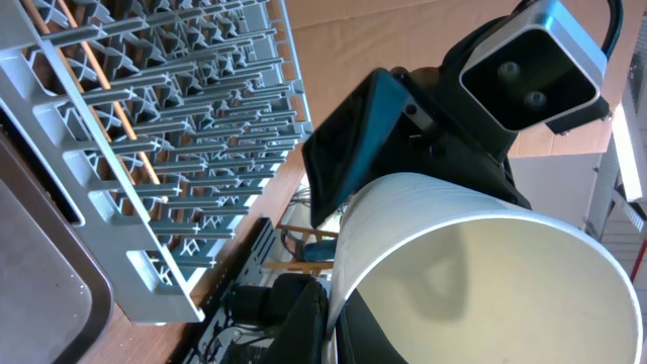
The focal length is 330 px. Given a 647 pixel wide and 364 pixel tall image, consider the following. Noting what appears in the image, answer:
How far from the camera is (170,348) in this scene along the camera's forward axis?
446 mm

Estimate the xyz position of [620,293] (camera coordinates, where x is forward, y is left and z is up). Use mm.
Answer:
(86, -78, -29)

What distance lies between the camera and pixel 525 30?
0.13m

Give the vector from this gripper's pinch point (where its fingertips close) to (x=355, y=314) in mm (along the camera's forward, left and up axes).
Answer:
(-23, -7, 5)

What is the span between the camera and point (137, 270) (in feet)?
1.10

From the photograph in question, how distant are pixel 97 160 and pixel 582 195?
4117 millimetres

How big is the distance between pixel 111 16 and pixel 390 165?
385 mm

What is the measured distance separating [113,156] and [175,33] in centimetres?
26.4

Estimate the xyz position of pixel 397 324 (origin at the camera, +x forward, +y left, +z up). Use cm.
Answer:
(13.7, -3.0, -5.9)

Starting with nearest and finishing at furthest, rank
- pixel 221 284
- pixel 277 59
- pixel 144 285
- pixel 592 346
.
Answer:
pixel 592 346
pixel 144 285
pixel 221 284
pixel 277 59

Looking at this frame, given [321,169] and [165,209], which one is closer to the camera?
[321,169]

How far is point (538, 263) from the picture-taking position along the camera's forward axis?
10.7 centimetres

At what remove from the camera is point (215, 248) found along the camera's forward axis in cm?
46.7

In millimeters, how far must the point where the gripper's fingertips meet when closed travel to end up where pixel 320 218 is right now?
36

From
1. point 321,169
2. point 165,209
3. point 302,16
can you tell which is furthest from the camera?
point 302,16

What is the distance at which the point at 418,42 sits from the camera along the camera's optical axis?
30.94 inches

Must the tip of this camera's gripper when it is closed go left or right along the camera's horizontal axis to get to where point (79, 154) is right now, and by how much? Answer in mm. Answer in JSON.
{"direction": "left", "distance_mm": 210}

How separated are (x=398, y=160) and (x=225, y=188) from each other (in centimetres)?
42.9

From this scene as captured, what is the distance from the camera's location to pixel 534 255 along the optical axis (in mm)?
108

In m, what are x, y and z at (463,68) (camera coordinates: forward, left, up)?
(0.162, -0.068, 0.057)

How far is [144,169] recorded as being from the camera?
0.40 meters

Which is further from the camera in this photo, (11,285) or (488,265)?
(11,285)

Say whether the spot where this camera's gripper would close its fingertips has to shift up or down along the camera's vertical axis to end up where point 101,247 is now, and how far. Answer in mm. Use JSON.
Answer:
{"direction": "down", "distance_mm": 30}

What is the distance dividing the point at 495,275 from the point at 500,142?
7.9cm

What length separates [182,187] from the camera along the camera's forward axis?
474 millimetres

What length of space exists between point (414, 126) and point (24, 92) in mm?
287

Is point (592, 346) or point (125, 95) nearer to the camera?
point (592, 346)
